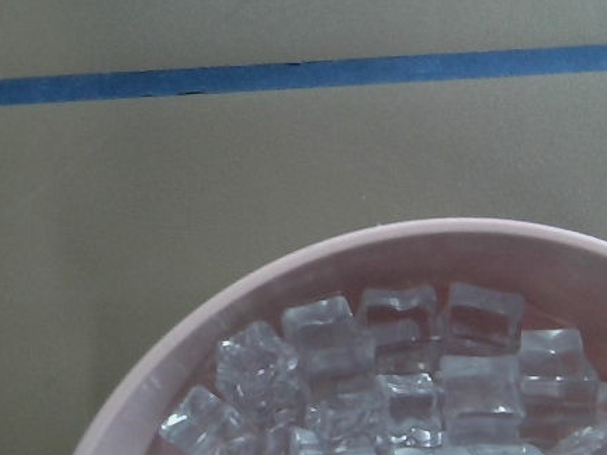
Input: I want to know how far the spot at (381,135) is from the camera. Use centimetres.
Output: 25.0 cm
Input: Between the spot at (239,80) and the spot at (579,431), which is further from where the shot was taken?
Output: The spot at (239,80)
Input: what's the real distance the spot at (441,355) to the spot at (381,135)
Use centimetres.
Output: 9.1 cm
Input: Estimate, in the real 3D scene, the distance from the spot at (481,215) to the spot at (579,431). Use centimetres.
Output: 8.7 cm
